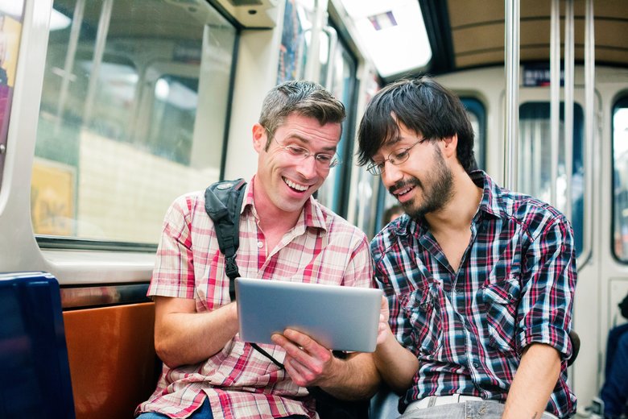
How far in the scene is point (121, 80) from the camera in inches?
78.8

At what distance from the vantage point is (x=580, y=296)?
4.39 meters

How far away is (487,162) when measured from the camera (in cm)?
486

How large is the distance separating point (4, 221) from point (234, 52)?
1751 millimetres

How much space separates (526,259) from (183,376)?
108cm

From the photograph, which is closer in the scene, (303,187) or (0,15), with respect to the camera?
(0,15)

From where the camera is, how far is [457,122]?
6.23ft

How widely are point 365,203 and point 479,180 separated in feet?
9.56

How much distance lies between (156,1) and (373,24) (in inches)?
91.9

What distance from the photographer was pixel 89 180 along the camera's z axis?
188cm

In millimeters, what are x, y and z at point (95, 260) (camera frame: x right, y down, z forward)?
(-667, 156, 1677)

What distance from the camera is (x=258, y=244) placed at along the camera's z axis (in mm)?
1770

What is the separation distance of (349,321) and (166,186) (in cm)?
138

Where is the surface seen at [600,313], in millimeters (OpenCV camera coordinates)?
(2260, 823, 4336)

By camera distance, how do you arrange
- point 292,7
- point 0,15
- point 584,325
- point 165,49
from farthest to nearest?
point 584,325
point 292,7
point 165,49
point 0,15

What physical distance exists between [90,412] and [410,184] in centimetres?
117

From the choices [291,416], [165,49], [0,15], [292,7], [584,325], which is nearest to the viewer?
[0,15]

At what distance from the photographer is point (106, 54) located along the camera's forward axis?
74.1 inches

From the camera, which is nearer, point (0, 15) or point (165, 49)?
point (0, 15)

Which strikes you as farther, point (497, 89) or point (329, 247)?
point (497, 89)

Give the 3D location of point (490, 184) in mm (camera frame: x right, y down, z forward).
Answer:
(582, -81, 1808)

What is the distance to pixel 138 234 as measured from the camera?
2.17 m

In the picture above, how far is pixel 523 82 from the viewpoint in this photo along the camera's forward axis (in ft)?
15.7
